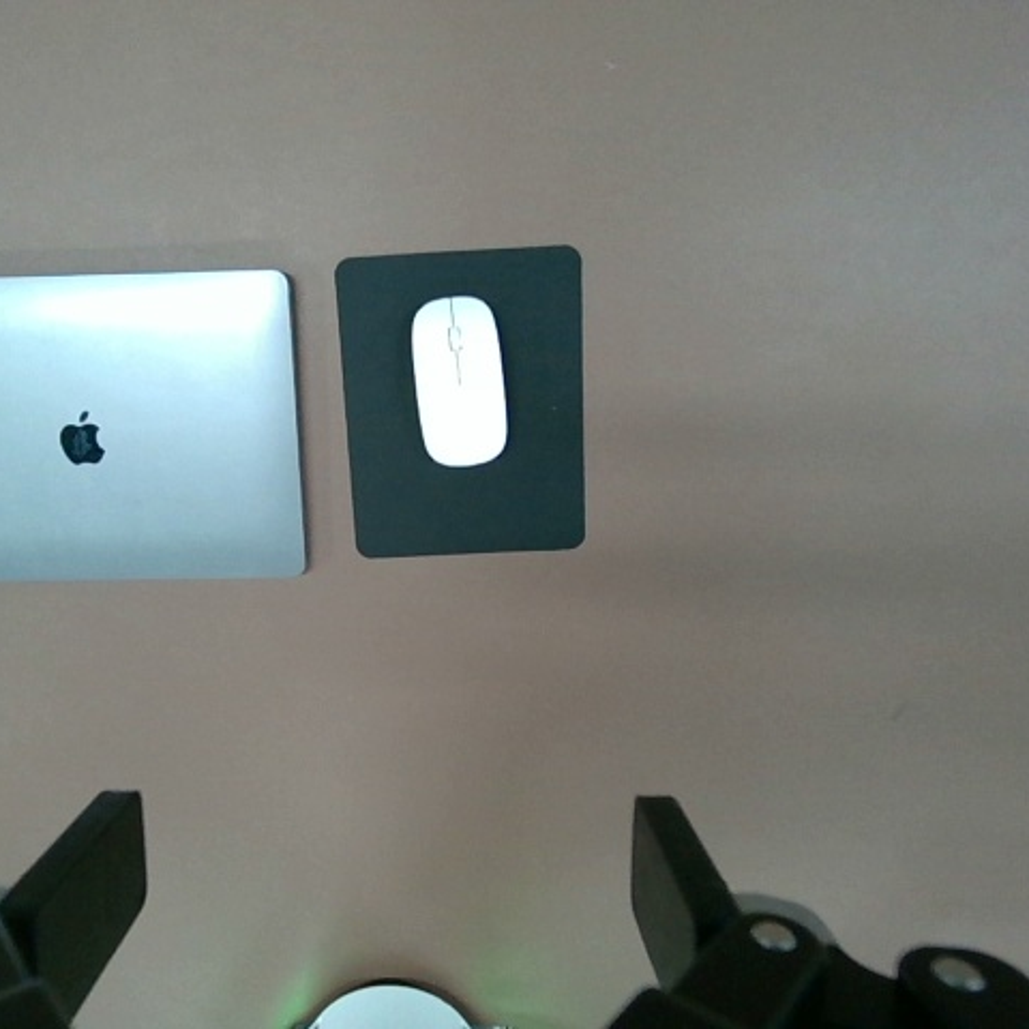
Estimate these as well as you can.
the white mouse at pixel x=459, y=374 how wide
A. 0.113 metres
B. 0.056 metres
B. 0.056 metres

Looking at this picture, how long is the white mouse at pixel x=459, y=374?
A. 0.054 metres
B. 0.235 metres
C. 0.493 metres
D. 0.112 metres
D. 0.112 metres

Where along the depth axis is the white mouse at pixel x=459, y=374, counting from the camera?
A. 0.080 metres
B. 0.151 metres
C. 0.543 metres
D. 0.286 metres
C. 0.543 metres

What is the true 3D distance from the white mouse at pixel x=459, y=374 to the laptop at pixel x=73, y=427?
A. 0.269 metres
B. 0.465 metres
A. 0.269 metres

